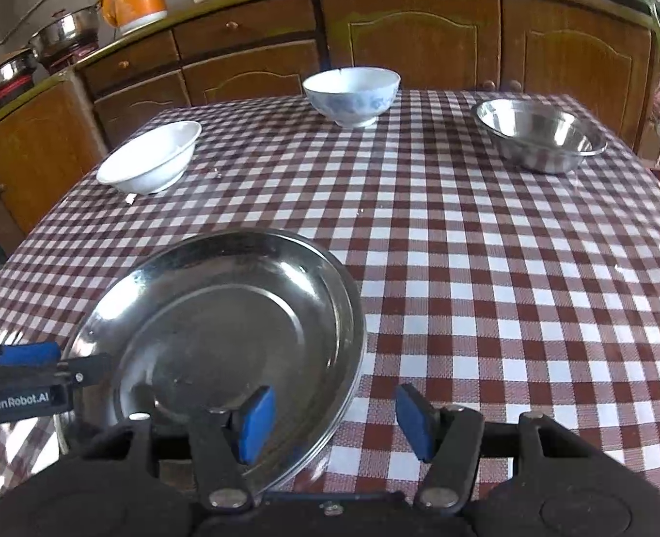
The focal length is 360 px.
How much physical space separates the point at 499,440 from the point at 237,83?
36.30 inches

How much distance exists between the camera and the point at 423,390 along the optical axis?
186 millimetres

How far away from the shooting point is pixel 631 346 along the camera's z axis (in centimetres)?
17.6

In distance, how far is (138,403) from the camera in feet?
0.59

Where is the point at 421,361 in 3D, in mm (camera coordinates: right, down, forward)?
(53, 53, 199)

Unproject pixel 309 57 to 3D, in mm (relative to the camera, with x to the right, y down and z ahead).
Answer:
(-46, -482, 724)

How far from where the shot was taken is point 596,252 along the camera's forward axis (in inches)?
9.50

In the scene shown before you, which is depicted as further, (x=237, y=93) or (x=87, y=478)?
(x=237, y=93)

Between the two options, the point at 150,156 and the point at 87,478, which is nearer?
the point at 87,478

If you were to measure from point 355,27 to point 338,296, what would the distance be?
690mm

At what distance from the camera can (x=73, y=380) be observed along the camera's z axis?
6.10 inches

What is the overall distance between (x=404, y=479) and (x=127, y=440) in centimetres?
13.2

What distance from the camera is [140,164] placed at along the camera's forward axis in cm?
44.5

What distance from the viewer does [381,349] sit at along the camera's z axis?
0.21 meters

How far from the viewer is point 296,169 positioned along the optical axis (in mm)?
392

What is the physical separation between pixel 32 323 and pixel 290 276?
0.957 ft

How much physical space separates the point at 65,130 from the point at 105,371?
3.652 feet

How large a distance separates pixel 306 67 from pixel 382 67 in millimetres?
173

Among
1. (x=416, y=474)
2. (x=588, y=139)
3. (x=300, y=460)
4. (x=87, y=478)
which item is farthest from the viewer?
(x=588, y=139)

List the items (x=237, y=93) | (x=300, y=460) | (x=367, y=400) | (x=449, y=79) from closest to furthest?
(x=300, y=460) → (x=367, y=400) → (x=449, y=79) → (x=237, y=93)

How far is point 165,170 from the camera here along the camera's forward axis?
380 mm

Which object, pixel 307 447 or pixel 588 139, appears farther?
pixel 588 139

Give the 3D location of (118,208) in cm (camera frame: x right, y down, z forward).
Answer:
(-27.4, -8.5, 41.1)
